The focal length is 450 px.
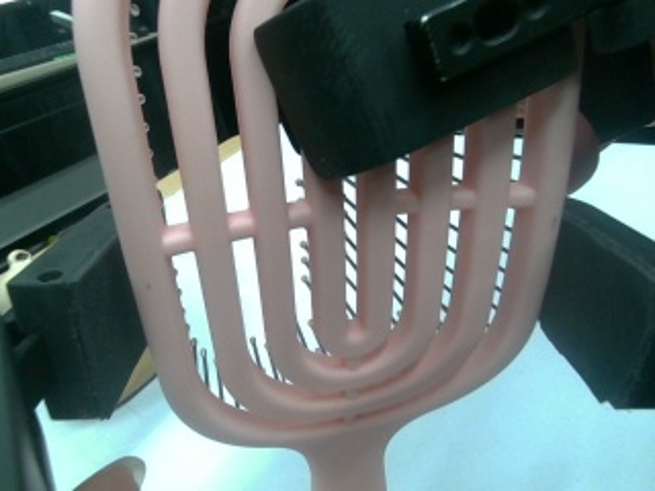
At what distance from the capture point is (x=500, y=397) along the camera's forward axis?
0.225 m

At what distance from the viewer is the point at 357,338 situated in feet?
0.261

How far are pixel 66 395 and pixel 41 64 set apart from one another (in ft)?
4.775

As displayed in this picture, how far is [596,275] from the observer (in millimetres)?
79

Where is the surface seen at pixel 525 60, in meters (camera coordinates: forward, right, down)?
(0.063, 0.028, -0.026)

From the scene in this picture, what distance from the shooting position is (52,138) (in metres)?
1.569

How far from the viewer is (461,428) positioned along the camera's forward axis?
216 millimetres

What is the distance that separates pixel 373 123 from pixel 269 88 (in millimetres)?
17

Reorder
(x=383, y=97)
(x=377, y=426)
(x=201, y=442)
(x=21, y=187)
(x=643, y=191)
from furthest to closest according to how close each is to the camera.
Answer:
(x=21, y=187) > (x=643, y=191) > (x=201, y=442) > (x=377, y=426) > (x=383, y=97)

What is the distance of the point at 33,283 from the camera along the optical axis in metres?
0.066

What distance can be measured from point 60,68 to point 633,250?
1.401m

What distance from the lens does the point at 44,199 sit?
158.5cm

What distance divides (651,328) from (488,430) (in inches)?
6.48

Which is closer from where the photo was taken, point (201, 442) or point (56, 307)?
point (56, 307)

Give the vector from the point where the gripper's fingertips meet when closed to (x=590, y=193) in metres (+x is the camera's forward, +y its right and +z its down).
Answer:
(0.245, 0.205, -0.037)

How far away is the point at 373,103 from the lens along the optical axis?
6.0cm

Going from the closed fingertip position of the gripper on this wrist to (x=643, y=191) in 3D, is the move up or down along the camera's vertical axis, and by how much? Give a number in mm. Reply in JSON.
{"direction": "up", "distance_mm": 37}

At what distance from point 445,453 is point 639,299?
0.163 meters

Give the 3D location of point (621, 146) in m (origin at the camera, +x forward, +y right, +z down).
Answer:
(0.401, 0.264, -0.089)

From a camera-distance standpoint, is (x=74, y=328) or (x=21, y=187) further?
(x=21, y=187)

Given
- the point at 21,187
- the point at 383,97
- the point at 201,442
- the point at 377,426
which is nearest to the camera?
the point at 383,97

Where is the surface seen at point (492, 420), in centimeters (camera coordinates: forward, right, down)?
(21.6, 8.0, 8.5)

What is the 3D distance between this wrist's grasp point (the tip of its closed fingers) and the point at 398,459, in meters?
0.148

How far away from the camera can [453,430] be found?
216 mm

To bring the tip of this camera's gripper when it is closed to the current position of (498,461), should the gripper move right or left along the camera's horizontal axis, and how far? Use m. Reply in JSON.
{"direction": "right", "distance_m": 0.074}

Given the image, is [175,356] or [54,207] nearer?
[175,356]
